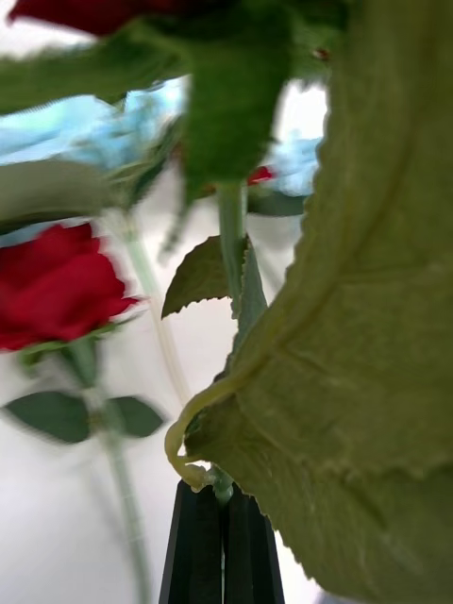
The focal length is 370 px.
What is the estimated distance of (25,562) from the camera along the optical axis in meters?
0.218

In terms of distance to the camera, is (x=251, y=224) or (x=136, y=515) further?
(x=251, y=224)

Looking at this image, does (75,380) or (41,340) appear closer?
(41,340)

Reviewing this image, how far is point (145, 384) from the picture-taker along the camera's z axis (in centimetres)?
29.0

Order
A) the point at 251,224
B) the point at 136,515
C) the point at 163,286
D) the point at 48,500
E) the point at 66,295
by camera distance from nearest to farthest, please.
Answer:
the point at 66,295, the point at 48,500, the point at 136,515, the point at 163,286, the point at 251,224

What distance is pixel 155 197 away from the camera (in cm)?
32.4

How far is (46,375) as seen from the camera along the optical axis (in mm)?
241

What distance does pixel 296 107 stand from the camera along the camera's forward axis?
52.0 cm

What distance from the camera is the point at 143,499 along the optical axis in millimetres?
274

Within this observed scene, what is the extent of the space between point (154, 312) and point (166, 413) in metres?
0.082

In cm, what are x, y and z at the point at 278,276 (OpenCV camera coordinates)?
(6.3, -3.0, 42.8)

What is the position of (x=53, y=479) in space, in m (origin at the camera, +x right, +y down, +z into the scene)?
(-0.109, 0.114, 0.234)

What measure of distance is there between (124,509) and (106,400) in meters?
0.079

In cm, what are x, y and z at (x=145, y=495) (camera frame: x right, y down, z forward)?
(-5.9, 14.5, 27.5)

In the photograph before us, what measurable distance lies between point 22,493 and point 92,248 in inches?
6.08

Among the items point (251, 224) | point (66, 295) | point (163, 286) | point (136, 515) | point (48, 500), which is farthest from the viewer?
point (251, 224)

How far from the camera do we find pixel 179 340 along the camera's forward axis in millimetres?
319

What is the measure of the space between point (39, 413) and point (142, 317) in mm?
103

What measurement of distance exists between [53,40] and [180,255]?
7.44 inches

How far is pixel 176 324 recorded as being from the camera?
1.048 feet

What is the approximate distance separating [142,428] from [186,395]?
51 millimetres

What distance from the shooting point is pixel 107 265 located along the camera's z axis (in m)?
0.203

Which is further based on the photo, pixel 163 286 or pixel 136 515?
pixel 163 286
